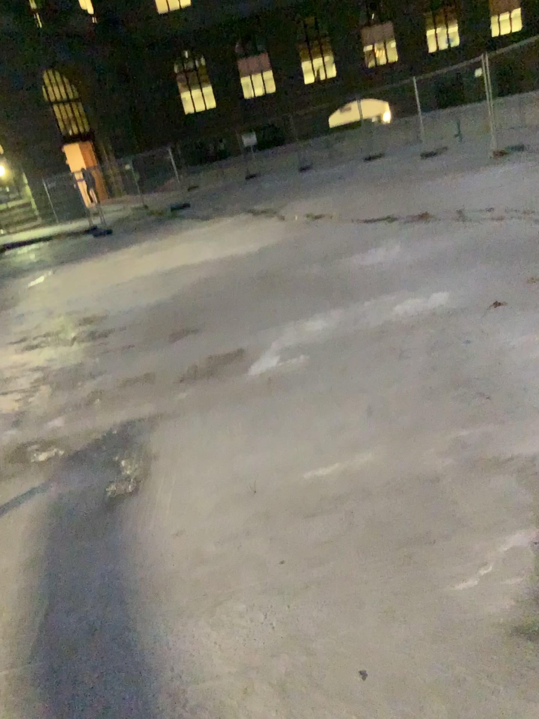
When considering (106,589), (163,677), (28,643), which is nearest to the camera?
(163,677)

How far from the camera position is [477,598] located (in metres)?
1.87

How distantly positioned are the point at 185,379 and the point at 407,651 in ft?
9.62

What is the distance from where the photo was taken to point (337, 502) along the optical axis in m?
2.49

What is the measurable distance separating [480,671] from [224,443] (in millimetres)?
1841

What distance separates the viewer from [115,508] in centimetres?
287

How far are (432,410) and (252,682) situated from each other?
1.67m

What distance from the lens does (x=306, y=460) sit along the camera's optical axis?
288 centimetres

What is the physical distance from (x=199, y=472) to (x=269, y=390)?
3.19 feet

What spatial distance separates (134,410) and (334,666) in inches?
102

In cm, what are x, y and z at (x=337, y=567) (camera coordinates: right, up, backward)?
(25, -77, -213)

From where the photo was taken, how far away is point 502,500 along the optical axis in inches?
88.6

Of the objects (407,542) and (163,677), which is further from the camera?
(407,542)

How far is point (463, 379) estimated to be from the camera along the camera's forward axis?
3.28 m

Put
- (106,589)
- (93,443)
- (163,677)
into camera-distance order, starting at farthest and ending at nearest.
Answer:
1. (93,443)
2. (106,589)
3. (163,677)

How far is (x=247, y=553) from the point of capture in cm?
232

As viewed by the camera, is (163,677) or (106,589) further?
(106,589)

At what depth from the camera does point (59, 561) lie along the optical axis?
256 centimetres

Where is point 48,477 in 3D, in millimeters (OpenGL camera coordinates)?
(-1242, -709, -3369)

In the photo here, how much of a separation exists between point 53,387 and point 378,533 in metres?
3.50

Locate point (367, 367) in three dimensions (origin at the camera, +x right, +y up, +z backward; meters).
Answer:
(0.64, -0.10, -3.82)

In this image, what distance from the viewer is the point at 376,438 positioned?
9.53ft
